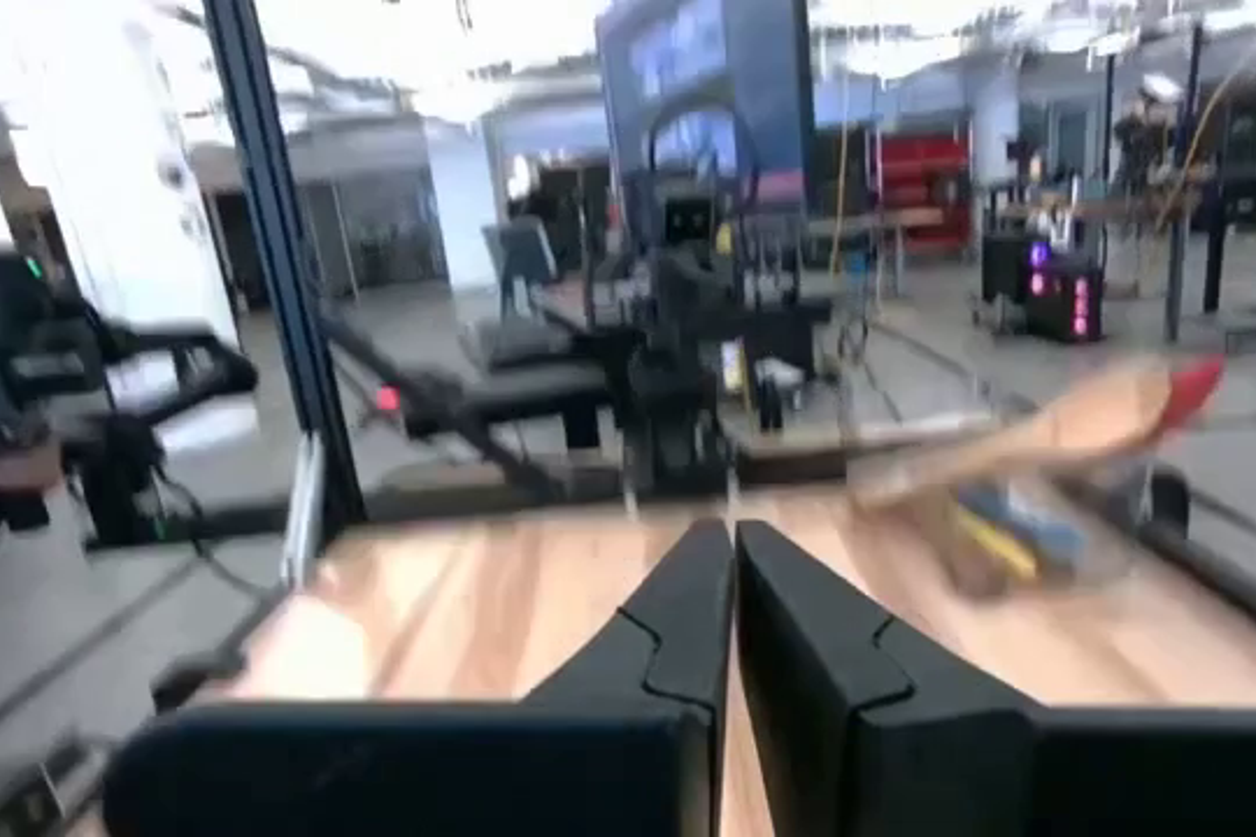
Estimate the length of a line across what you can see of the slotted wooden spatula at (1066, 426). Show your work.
Actual size ~ 31.8 cm
Edge pixels: (859, 502), (1220, 371)
Apparent size = sqrt((1220 - 859)**2 + (502 - 371)**2) = 384 px
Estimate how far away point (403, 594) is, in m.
0.66
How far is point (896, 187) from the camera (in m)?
4.66
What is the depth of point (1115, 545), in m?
0.57
